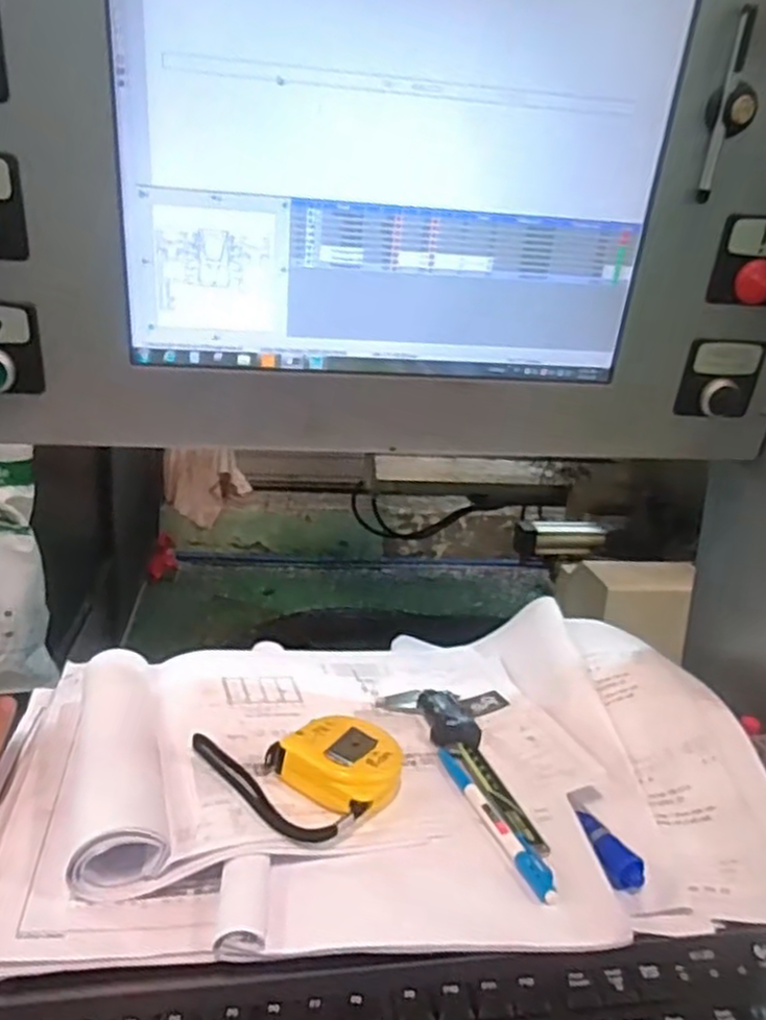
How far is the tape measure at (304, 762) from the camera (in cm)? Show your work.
Edge pixels: (215, 771), (400, 746)
Physical size ~ 11.7 cm
Size in pixels = sqrt((400 - 215)**2 + (771 - 746)**2) = 187 px
Focal length ~ 760 px
Depth = focal length * physical size / size in pixels = 760 * 11.7 / 187 = 47.6 cm
